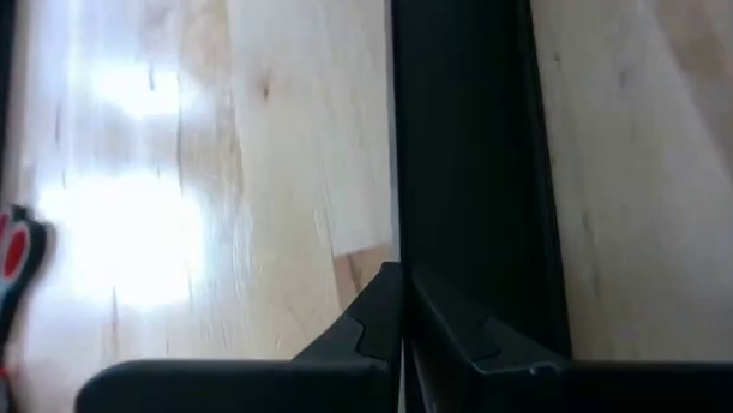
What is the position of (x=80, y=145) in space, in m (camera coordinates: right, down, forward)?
(-0.218, -0.046, 0.297)

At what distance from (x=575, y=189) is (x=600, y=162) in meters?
0.011

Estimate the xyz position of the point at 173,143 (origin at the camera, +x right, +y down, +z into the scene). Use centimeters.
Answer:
(-11.8, -3.8, 23.8)

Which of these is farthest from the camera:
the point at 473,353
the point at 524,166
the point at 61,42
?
the point at 61,42

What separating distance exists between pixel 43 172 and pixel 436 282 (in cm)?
36.8

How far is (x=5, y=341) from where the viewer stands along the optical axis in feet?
0.985

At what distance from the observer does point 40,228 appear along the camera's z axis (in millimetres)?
297

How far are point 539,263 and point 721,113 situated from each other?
0.217 feet

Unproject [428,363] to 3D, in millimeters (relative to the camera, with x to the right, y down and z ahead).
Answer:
(14, 35, 85)

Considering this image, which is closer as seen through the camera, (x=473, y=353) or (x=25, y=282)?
(x=473, y=353)

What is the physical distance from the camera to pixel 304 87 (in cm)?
19.2

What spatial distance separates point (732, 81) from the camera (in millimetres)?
109

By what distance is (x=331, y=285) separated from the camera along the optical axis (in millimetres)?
164

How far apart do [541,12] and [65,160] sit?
0.344m

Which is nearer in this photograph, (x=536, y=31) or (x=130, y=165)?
(x=536, y=31)

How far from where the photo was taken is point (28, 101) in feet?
1.182

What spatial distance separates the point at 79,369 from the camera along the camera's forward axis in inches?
9.76

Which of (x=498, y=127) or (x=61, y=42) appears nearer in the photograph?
(x=498, y=127)

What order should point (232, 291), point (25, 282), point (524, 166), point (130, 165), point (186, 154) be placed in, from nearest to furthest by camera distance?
point (524, 166) < point (232, 291) < point (186, 154) < point (130, 165) < point (25, 282)

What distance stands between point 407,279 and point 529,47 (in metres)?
0.100

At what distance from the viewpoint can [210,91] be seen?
229 mm

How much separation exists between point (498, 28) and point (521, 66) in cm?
1.8

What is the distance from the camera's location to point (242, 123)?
0.210 meters
